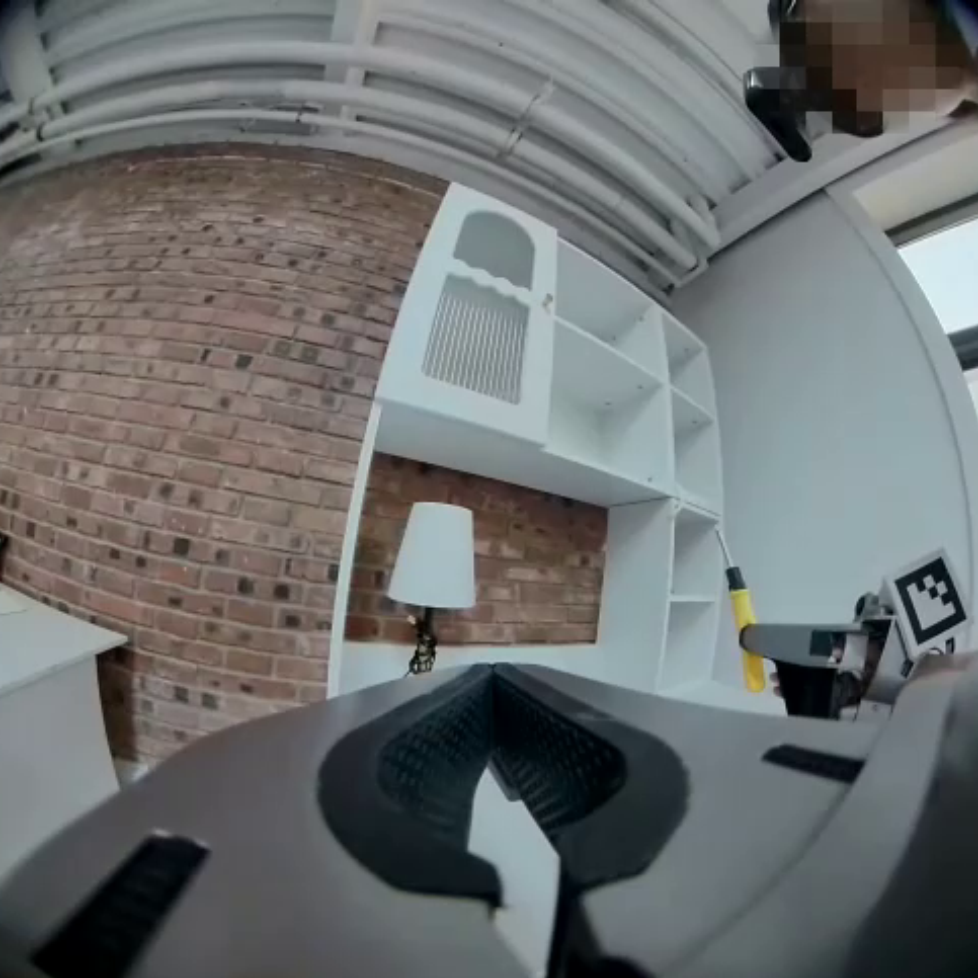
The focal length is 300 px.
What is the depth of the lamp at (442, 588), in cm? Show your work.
True span ≈ 14.5 cm
Edge pixels: (389, 588), (474, 588)
Apparent span = 474 − 389 = 85 px
Distance from the camera = focal length × true span / apparent span = 300 × 14.5 / 85 = 51.2 cm
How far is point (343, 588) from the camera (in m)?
0.39
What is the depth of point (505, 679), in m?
0.10
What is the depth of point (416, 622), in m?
0.54
